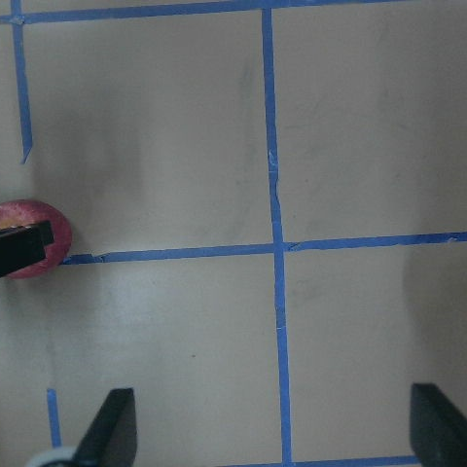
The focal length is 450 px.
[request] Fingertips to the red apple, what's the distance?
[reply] 335 millimeters
